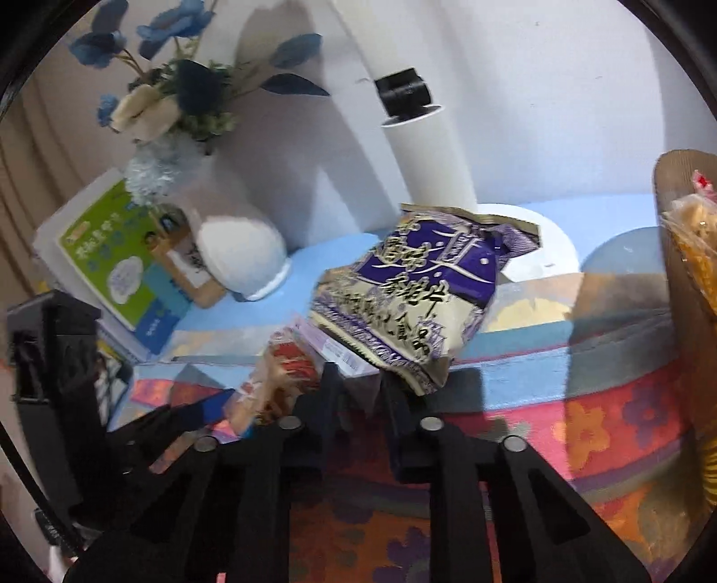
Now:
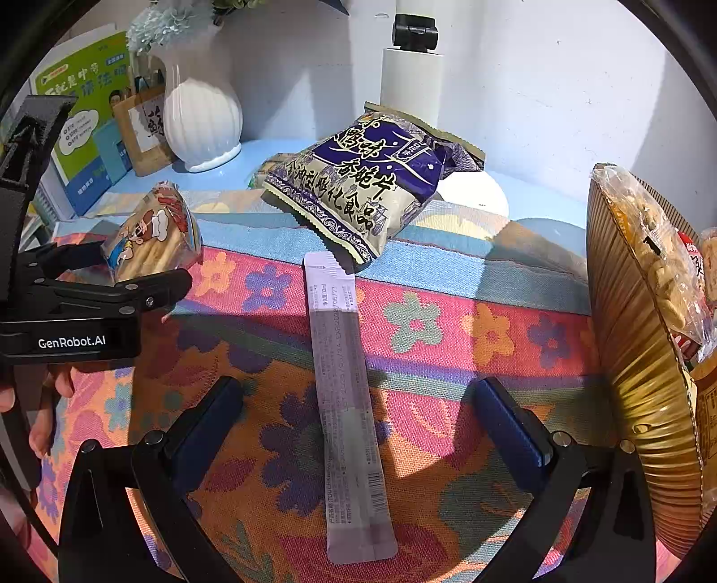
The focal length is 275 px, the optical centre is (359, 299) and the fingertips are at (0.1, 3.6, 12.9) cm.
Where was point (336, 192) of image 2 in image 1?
[384, 315]
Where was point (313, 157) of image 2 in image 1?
[356, 279]
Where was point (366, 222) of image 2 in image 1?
[422, 346]
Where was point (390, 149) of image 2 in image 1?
[435, 252]
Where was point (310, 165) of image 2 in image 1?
[354, 288]
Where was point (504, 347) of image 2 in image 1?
[599, 442]
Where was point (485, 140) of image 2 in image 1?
[525, 169]
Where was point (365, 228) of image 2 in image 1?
[423, 354]
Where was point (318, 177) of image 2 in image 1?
[364, 301]
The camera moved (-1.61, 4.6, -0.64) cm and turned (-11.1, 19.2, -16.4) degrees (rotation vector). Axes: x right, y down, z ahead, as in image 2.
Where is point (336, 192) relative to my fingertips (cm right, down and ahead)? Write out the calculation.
Same point in image 1: (384, 315)
Lens distortion: too large to triangulate
Depth ~ 14.5 cm
Right of the camera ~ -1.3 cm
Down from the camera ~ -6.0 cm
From the fingertips = (right, down, depth) - fingertips = (-1.3, -6.0, 14.5) - (0.1, 3.6, 12.9) = (-1.4, -9.6, 1.6) cm
Between the fingers? no
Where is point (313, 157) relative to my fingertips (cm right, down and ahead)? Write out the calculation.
Same point in image 1: (356, 279)
Lens distortion: too large to triangulate
Depth ~ 15.9 cm
Right of the camera ~ -3.0 cm
Down from the camera ~ -9.2 cm
From the fingertips = (right, down, depth) - fingertips = (-3.0, -9.2, 15.9) - (0.1, 3.6, 12.9) = (-3.1, -12.8, 3.0) cm
Between the fingers? no
